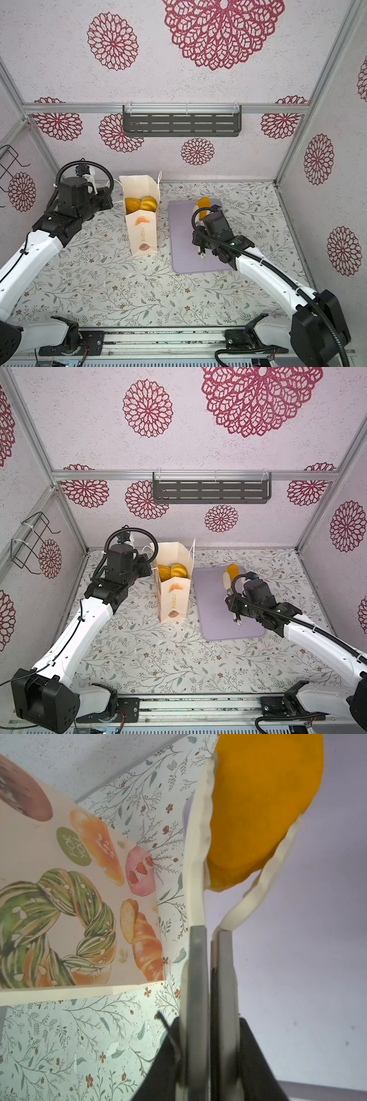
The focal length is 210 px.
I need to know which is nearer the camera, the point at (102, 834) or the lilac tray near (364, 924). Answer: the lilac tray near (364, 924)
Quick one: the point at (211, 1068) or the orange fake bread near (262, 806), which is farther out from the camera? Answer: the orange fake bread near (262, 806)
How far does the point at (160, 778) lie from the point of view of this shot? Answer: 408 millimeters
